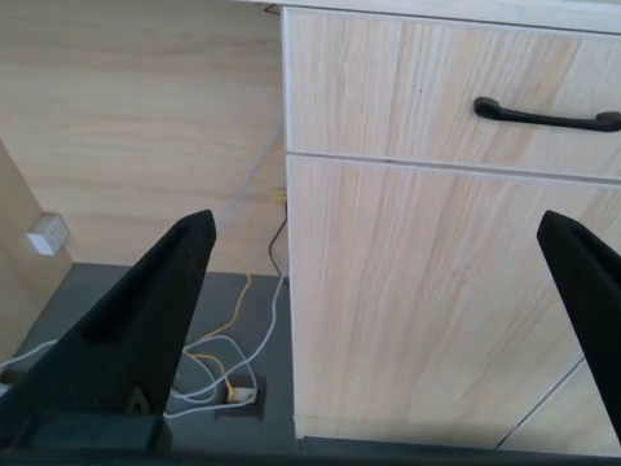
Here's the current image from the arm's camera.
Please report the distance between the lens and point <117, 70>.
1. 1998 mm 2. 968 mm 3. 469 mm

2. 968 mm

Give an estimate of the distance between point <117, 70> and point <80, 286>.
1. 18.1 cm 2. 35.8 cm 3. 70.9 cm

3. 70.9 cm

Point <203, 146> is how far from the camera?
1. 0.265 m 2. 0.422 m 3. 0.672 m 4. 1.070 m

4. 1.070 m

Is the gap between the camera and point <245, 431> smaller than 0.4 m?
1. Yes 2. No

2. No

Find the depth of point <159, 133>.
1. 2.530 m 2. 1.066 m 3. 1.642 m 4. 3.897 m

2. 1.066 m

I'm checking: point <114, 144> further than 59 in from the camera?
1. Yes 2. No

2. No

